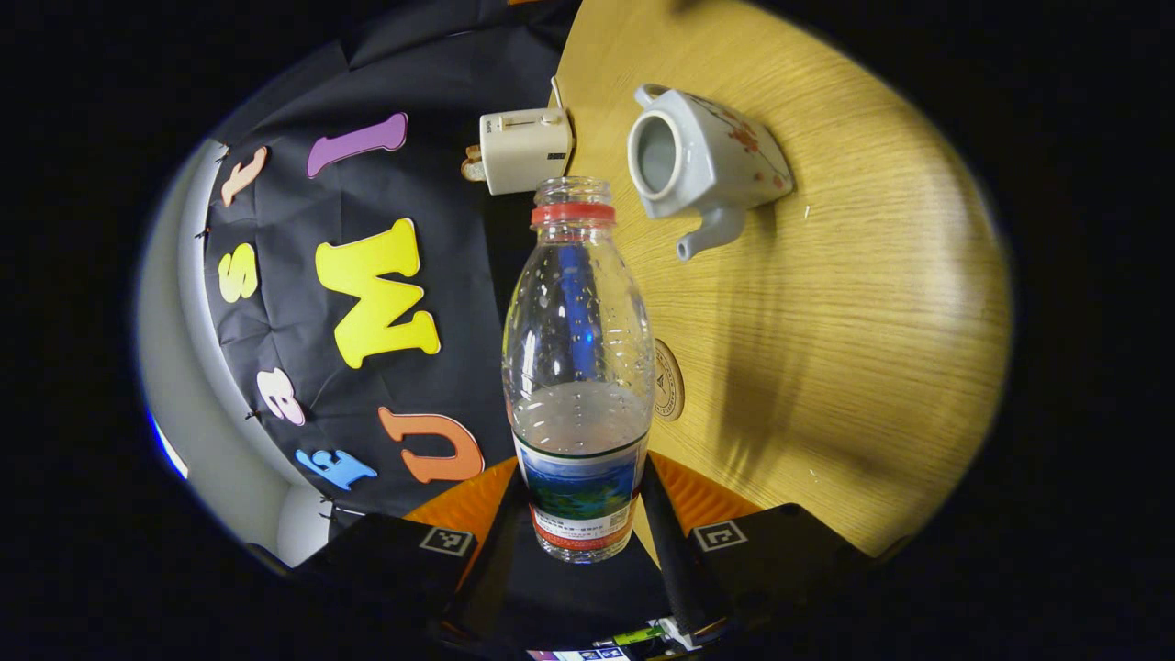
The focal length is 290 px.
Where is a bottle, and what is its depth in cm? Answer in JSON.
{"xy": [576, 336], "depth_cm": 8.4}
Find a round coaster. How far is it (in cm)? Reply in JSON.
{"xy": [671, 386], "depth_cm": 32.4}
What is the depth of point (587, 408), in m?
0.086
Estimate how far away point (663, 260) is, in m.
0.283
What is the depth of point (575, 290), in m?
0.085
